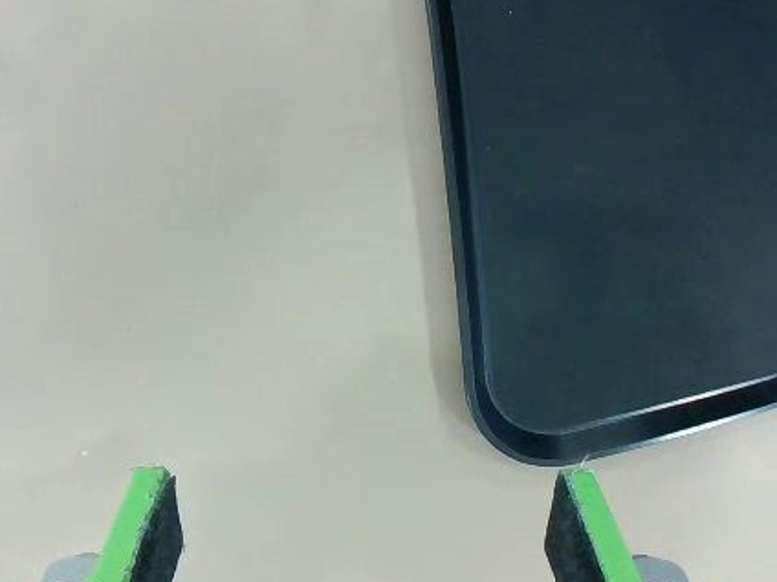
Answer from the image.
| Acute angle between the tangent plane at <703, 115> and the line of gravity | 90° |
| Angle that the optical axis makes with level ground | 72° |
